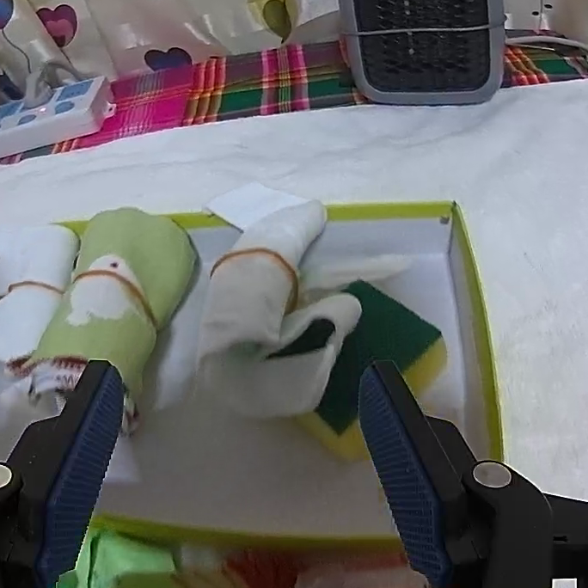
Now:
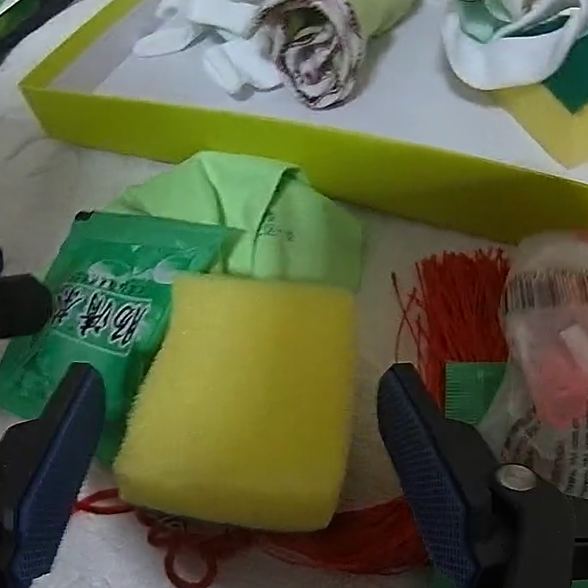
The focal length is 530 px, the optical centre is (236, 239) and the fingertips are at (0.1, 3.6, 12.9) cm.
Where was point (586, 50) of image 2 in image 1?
[353, 348]
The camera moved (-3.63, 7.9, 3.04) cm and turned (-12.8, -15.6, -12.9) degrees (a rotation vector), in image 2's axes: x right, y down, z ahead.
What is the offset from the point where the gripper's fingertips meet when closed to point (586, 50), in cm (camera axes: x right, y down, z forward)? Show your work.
In image 1: (353, 348)
Lens distortion: too large to triangulate
Estimated depth ≈ 14.6 cm
Right of the camera ≈ 12.2 cm
Down from the camera ≈ -6.6 cm
From the fingertips = (right, down, depth) − fingertips = (12.2, -6.6, 14.6) − (0.1, 3.6, 12.9) = (12.1, -10.2, 1.7) cm
Between the fingers? no
